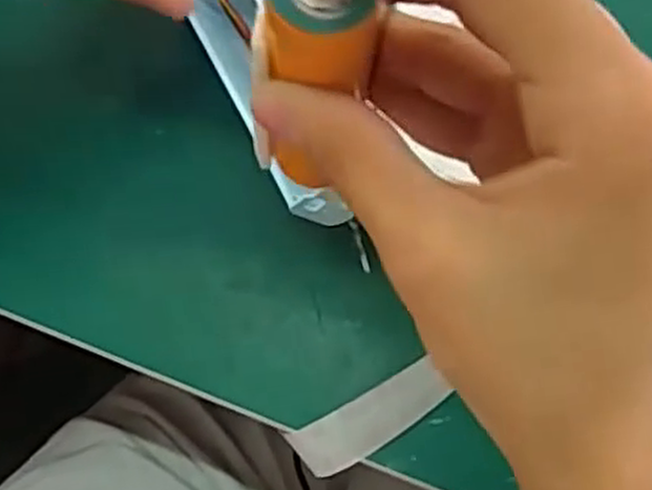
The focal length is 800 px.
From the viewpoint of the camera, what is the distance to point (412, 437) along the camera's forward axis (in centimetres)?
26.9

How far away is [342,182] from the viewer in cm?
16.0

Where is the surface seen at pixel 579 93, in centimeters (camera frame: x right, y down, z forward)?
(4.2, -2.5, 13.1)

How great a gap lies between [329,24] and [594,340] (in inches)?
2.95

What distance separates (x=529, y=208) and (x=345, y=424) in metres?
0.148

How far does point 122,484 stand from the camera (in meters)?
0.427

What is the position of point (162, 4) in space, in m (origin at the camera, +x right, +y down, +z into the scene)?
(-0.048, -0.073, 0.265)

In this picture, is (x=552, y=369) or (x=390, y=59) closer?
(x=552, y=369)

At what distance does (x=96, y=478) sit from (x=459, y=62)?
335mm

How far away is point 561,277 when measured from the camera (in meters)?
0.138

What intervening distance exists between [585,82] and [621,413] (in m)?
0.064

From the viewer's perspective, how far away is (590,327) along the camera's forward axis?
0.457ft

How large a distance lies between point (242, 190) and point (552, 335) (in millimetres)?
199

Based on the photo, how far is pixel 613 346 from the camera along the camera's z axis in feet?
0.459

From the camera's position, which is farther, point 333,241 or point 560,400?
point 333,241

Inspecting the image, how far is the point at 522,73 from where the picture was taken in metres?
0.137

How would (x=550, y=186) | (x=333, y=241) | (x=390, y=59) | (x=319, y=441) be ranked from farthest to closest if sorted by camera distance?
1. (x=333, y=241)
2. (x=319, y=441)
3. (x=390, y=59)
4. (x=550, y=186)

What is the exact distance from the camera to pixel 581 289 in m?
0.138

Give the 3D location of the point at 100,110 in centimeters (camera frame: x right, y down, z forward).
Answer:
(-8.8, -5.3, 34.8)

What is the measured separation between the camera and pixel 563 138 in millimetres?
134

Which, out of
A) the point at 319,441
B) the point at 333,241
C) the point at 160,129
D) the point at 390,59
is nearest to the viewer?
the point at 390,59

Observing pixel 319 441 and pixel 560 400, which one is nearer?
pixel 560 400

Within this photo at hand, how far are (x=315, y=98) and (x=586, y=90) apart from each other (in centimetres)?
5.6
